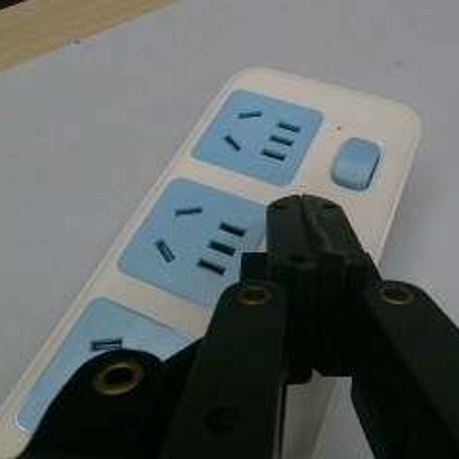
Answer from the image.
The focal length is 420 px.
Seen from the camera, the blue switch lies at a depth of 13 cm.
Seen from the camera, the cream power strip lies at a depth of 12 cm.
